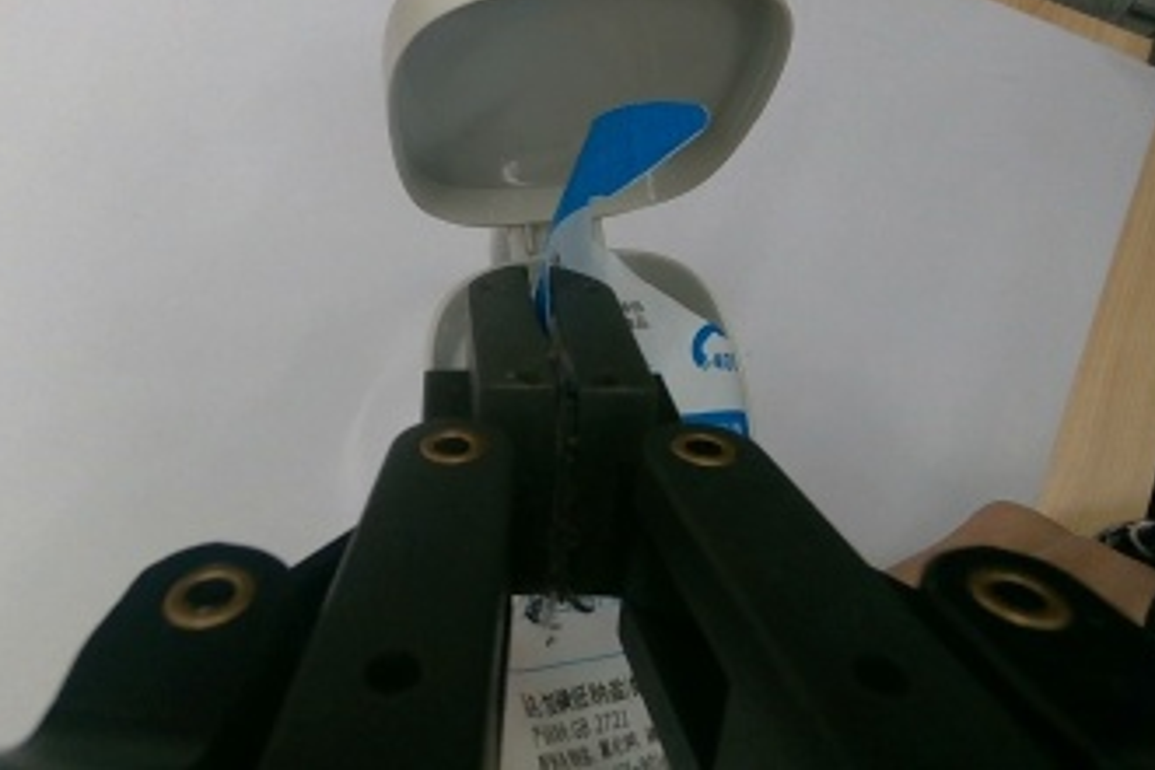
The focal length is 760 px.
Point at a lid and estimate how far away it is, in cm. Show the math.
Pixel: (558, 26)
Edges: (386, 77), (775, 77)
Size in the image = 775 − 386 = 389 px
Real size ≈ 7.4 cm
Depth = focal length × real size ÷ size in the image = 760 × 7.4 ÷ 389 = 14.5 cm
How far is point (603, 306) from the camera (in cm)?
10.5
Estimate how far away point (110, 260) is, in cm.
29.8
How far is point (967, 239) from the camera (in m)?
0.306
